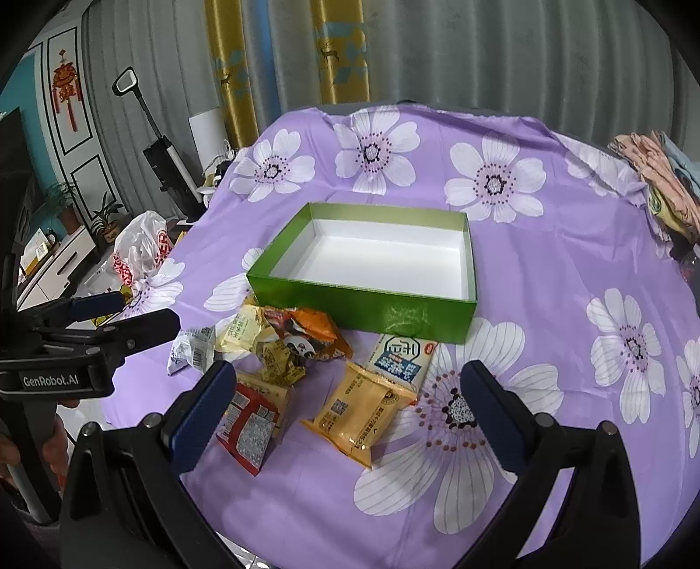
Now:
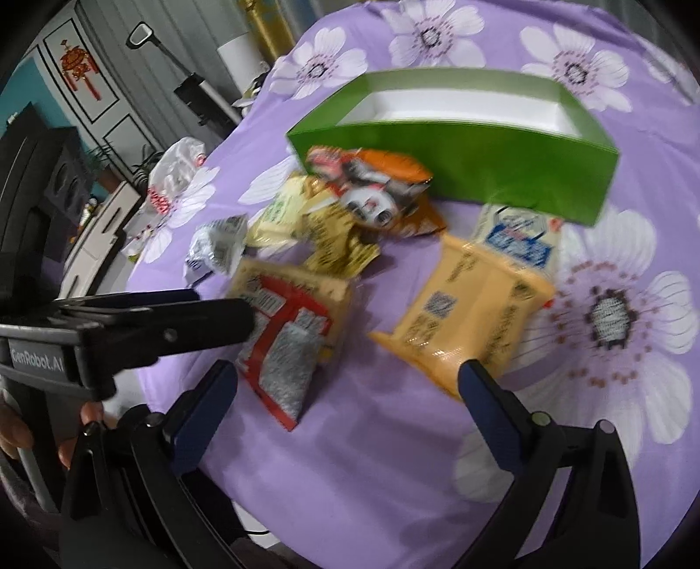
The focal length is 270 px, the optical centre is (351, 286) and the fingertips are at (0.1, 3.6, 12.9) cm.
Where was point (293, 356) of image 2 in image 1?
[257, 432]
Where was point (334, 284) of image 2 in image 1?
[279, 390]
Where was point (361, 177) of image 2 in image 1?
[296, 329]
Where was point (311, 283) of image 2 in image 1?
[264, 388]
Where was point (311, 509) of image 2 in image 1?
[271, 522]
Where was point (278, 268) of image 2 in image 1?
[242, 376]
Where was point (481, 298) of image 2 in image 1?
[364, 403]
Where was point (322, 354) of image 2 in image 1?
[273, 431]
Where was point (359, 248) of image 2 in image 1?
[294, 368]
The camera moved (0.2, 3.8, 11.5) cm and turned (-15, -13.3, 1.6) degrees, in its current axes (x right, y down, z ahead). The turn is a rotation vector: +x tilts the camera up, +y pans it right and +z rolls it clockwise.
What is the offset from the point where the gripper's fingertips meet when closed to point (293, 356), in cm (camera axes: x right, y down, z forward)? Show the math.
In image 1: (257, 432)
Lens distortion: too large to triangulate
Estimated depth ~ 13.9 cm
Right of the camera ~ -3.2 cm
Down from the camera ~ 3.8 cm
From the fingertips = (right, down, depth) - fingertips = (-3.2, 3.8, 13.9) - (0.1, 3.6, 12.9) = (-3.3, 0.2, 1.0) cm
Between the fingers? maybe
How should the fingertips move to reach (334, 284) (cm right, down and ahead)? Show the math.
In image 1: (279, 390)
Lens distortion: too large to triangulate
Estimated depth ~ 16.9 cm
Right of the camera = (x - centre x) * depth / focal length = (334 - 351) * 16.9 / 270 = -1.1 cm
Down from the camera = (y - centre y) * depth / focal length = (284 - 286) * 16.9 / 270 = -0.1 cm
From the fingertips = (right, down, depth) - fingertips = (-1.1, -0.1, 16.9) - (0.1, 3.6, 12.9) = (-1.2, -3.7, 4.0) cm
Between the fingers? no
